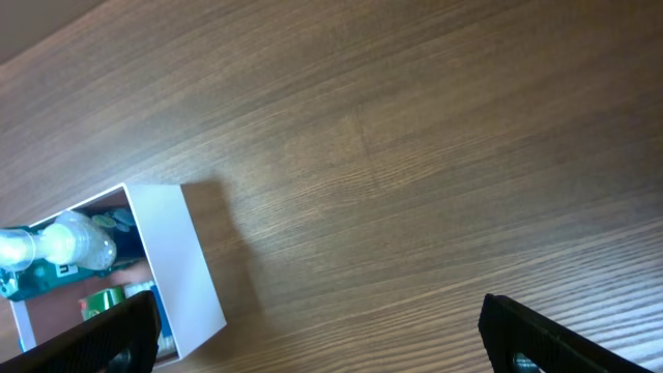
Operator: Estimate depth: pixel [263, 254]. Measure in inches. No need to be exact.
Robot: 16
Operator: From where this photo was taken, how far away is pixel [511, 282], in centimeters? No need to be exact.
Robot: 36
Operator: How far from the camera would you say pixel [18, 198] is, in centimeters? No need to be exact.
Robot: 49
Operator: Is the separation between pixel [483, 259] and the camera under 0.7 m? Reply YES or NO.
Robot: YES
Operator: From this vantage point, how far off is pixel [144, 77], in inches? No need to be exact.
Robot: 18
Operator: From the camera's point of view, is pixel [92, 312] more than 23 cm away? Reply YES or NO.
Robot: YES
